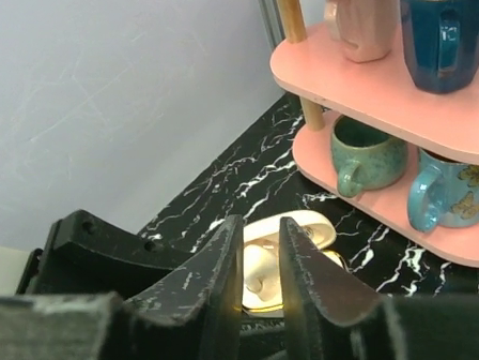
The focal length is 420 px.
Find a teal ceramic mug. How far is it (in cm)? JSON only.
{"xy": [369, 156], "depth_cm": 53.3}
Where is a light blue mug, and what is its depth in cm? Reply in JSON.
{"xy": [449, 194], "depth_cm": 46.7}
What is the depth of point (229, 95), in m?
0.813
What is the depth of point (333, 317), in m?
0.063
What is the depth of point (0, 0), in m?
0.491
